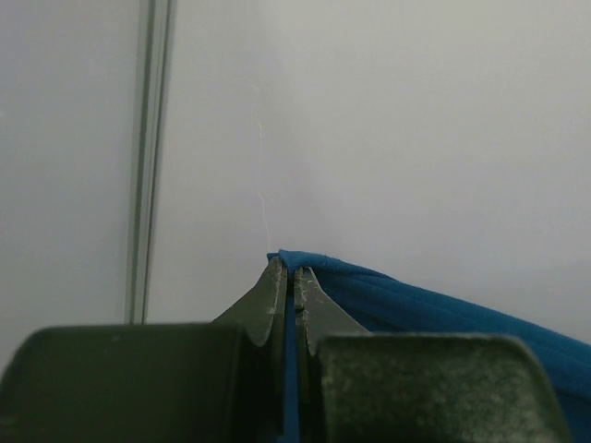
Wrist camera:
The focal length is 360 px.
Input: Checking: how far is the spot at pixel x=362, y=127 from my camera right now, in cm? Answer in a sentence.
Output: The range from the camera to the spot at pixel x=362, y=127 is 48.7 cm.
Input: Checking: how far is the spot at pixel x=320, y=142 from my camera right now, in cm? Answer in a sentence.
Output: The range from the camera to the spot at pixel x=320, y=142 is 50.3 cm.
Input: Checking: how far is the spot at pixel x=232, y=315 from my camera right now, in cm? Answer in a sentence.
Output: The range from the camera to the spot at pixel x=232, y=315 is 9.0 cm.
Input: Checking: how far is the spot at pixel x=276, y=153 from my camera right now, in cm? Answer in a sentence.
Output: The range from the camera to the spot at pixel x=276, y=153 is 51.7 cm.
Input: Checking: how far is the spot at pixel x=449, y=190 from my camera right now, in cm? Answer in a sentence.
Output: The range from the camera to the spot at pixel x=449, y=190 is 50.5 cm.
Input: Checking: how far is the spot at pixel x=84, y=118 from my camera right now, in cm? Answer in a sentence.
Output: The range from the camera to the spot at pixel x=84, y=118 is 40.8 cm.
